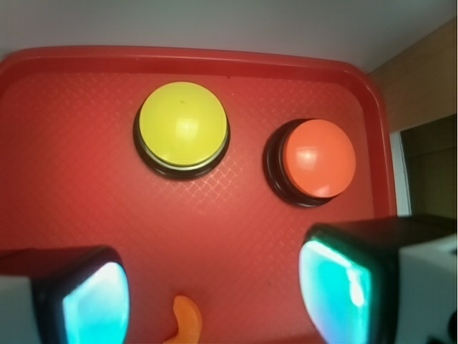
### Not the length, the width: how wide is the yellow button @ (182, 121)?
around 7 cm

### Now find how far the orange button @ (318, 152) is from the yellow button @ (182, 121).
around 12 cm

